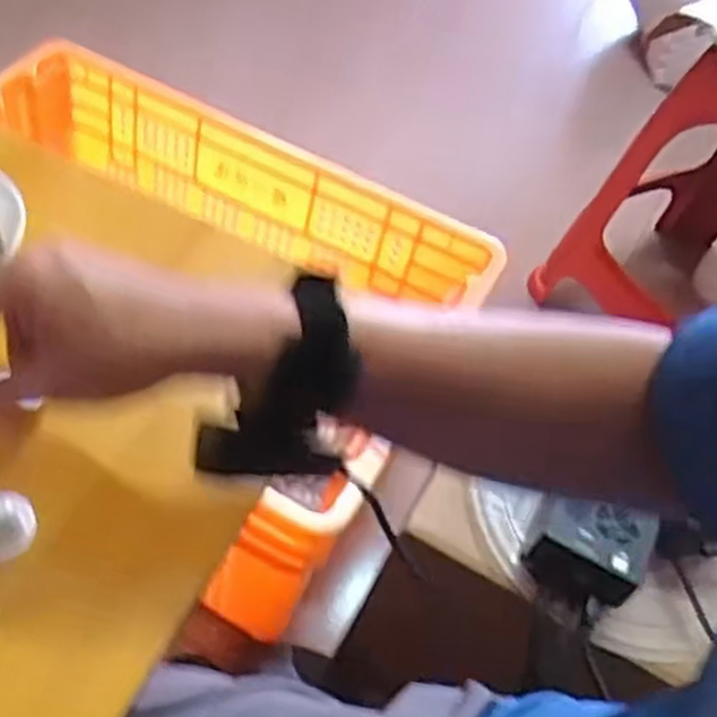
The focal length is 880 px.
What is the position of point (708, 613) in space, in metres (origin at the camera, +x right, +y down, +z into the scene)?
(0.241, 0.180, 0.664)

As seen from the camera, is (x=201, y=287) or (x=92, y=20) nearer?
(x=201, y=287)

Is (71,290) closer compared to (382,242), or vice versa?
(71,290)

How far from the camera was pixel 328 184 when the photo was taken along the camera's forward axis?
3.039 feet

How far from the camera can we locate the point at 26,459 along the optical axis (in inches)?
17.47

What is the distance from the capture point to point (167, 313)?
366 mm

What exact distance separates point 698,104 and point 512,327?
65.9 cm

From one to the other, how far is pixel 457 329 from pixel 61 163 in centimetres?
34.3

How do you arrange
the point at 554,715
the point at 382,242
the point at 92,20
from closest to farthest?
the point at 554,715
the point at 382,242
the point at 92,20

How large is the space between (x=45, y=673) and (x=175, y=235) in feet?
1.006

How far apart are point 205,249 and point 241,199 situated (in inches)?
15.80

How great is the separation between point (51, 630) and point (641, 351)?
0.994ft

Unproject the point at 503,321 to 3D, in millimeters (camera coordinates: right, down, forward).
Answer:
(64, -17, 420)

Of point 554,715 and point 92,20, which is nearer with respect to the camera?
point 554,715

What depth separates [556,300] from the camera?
1263 mm

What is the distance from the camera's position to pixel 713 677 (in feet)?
1.003

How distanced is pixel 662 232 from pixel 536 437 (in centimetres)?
104.8

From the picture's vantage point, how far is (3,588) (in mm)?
404

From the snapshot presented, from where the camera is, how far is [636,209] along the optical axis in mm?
1346

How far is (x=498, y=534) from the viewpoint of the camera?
0.678 meters

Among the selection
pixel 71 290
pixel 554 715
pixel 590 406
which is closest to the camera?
pixel 71 290

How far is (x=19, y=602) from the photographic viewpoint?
1.322 feet

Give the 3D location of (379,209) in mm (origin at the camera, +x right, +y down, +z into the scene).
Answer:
(17, -154, 921)
